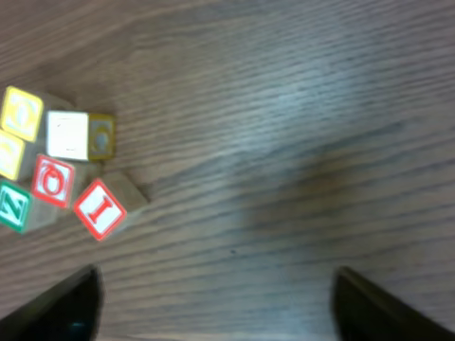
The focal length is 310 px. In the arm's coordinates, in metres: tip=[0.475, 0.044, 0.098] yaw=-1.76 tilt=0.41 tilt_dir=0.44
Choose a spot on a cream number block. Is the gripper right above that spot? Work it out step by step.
Cream number block: at (80, 131)
Spot straight below the gripper: (257, 208)
Offset right in the picture: about -0.107 m
Offset up in the picture: about 0.049 m
Picture right, in the arm's axes = (cos(yaw), sin(yaw)) = (cos(-1.76), sin(-1.76)) = (-0.188, -0.982)
Picture up, in the arm's axes = (-sin(yaw), cos(yaw)) = (0.982, -0.188)
Move = offset right * picture right + offset up * picture up = -0.107 * (-0.188, -0.982) + 0.049 * (0.982, -0.188) = (0.068, 0.096) m
Target = tip + move = (0.475, 0.044) + (0.068, 0.096) = (0.543, 0.140) m
Distance to move = sqrt(0.068^2 + 0.096^2) = 0.118 m
Lined up (within 0.02 m)? 0.118 >= 0.02, so no
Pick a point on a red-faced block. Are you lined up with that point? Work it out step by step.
Red-faced block: at (111, 203)
Spot straight below the gripper: (257, 208)
Offset right in the picture: about -0.086 m
Offset up in the picture: about 0.005 m
Picture right, in the arm's axes = (cos(yaw), sin(yaw)) = (cos(-1.76), sin(-1.76)) = (-0.188, -0.982)
Picture up, in the arm's axes = (-sin(yaw), cos(yaw)) = (0.982, -0.188)
Move = offset right * picture right + offset up * picture up = -0.086 * (-0.188, -0.982) + 0.005 * (0.982, -0.188) = (0.021, 0.084) m
Target = tip + move = (0.475, 0.044) + (0.021, 0.084) = (0.496, 0.128) m
Distance to move = sqrt(0.021^2 + 0.084^2) = 0.087 m
Lined up (within 0.02 m)? 0.087 >= 0.02, so no
